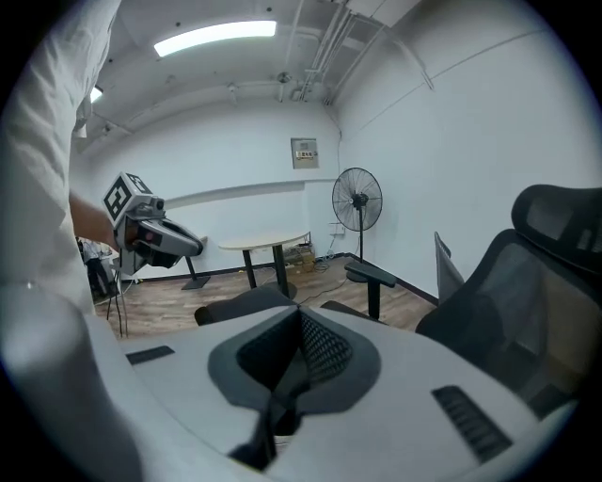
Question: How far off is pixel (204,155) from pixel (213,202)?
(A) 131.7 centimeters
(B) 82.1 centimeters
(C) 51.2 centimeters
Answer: B

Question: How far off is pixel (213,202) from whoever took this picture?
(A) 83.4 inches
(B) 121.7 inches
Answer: A

